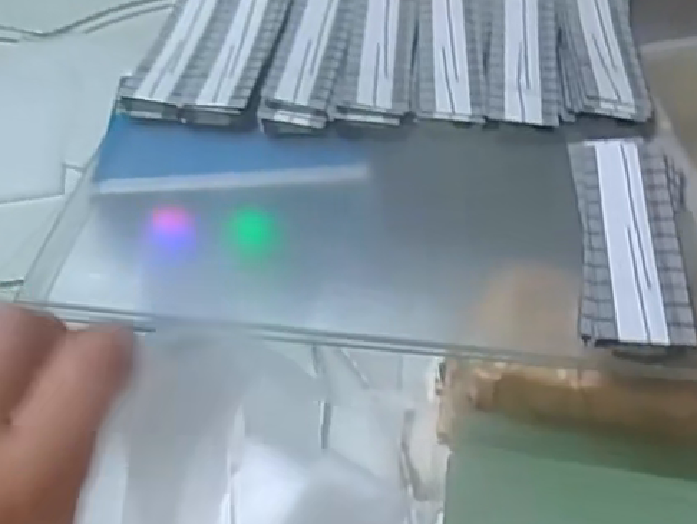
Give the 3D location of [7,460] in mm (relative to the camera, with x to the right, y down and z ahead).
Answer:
(-90, 52, 214)

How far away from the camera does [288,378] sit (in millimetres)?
460

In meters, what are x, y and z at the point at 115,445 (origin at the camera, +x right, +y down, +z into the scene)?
(-0.097, 0.076, 0.339)

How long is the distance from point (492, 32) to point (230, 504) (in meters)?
0.318

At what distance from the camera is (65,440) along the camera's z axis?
22.9 centimetres

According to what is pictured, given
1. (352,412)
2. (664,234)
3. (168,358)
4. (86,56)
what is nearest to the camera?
(168,358)

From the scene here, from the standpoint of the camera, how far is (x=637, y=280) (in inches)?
14.88

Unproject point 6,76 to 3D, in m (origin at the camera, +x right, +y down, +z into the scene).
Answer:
(-0.291, -0.157, 0.675)

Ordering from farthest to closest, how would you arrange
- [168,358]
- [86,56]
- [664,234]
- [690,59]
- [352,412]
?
1. [86,56]
2. [690,59]
3. [352,412]
4. [664,234]
5. [168,358]

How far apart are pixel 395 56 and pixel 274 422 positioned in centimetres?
22.9

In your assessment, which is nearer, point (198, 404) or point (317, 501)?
point (198, 404)

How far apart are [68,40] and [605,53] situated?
0.469m

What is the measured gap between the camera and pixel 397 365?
0.487 meters

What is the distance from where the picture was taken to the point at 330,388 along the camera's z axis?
18.46 inches

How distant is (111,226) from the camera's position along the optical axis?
46.4cm

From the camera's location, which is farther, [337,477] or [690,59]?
[690,59]

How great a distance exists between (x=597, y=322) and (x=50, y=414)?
0.239 m

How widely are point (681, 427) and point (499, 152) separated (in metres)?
0.172

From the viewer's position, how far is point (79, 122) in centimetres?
67.7

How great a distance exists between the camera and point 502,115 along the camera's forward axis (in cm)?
45.5

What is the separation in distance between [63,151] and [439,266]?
34.4cm

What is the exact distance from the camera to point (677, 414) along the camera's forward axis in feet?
1.276

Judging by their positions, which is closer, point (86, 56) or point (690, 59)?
point (690, 59)
